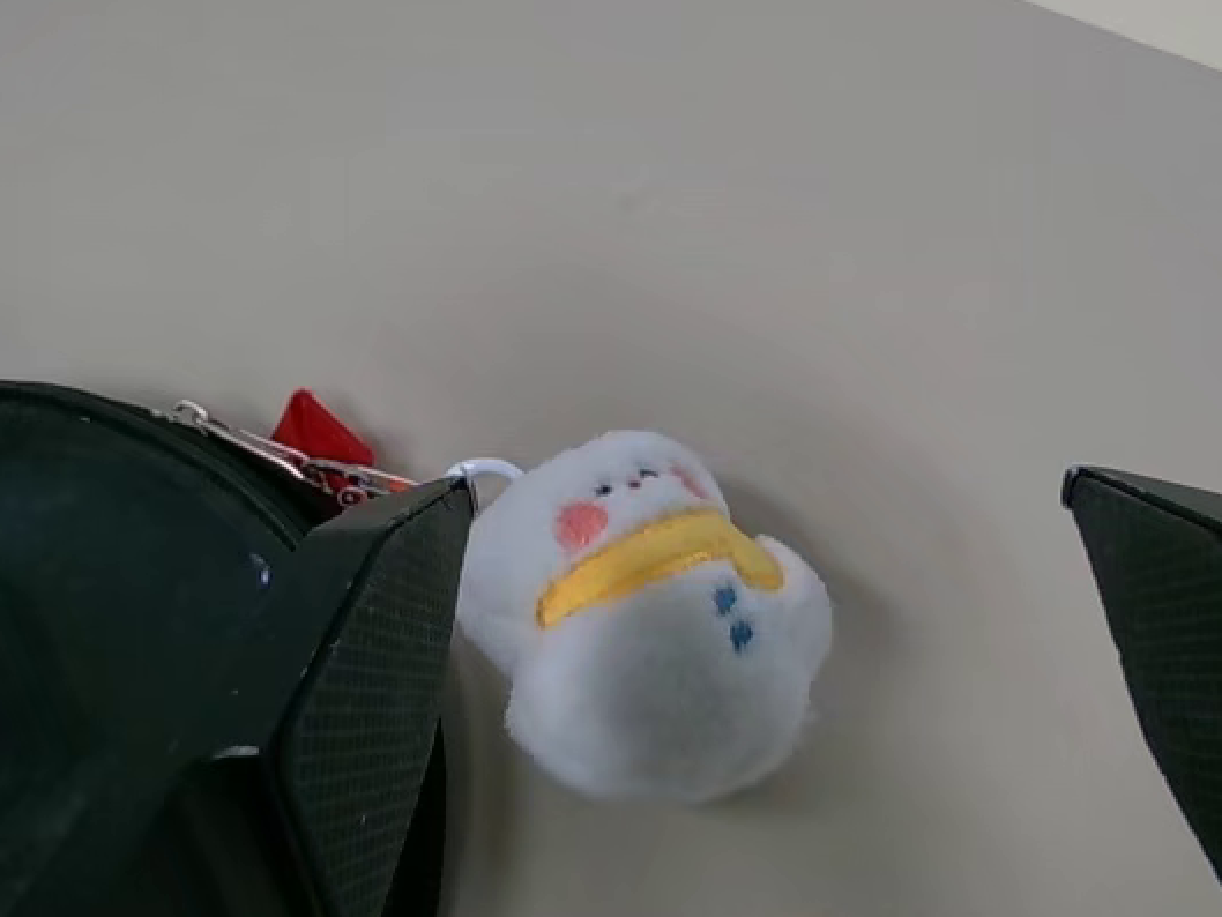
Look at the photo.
- width (the small plush charm) (m): 0.063
